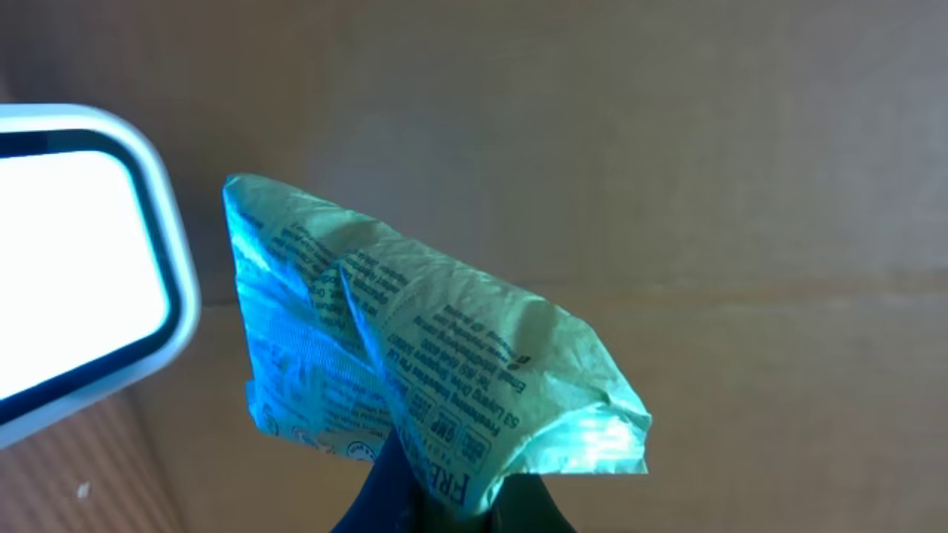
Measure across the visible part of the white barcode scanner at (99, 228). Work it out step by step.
True size ≈ 8.4 cm
Endpoints: (99, 111), (99, 397)
Apparent size = 397 - 111 = 286 px
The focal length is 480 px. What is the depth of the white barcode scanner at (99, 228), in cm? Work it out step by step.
Depth = focal length * true size / apparent size = 480 * 8.4 / 286 = 14.1 cm
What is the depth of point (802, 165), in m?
0.179
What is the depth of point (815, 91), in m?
0.171
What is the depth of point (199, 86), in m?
0.206
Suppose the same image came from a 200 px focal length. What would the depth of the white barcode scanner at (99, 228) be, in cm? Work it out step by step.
Depth = focal length * true size / apparent size = 200 * 8.4 / 286 = 5.9 cm
